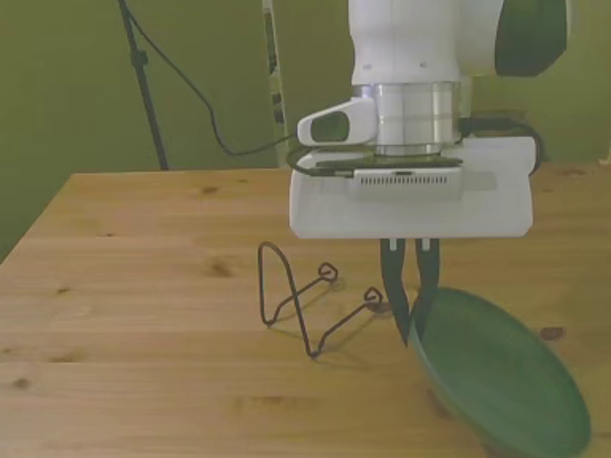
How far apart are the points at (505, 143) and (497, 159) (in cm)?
1.4
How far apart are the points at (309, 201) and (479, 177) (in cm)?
13.8
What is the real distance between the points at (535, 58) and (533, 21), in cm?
3.2
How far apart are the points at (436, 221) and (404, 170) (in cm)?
4.8
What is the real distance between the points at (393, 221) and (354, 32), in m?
0.15
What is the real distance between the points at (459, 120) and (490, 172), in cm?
4.8
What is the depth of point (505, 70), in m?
0.54
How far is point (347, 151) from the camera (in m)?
0.48
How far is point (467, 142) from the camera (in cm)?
48.5
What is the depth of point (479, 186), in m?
0.49
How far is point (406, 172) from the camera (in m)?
0.49
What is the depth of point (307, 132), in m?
0.48
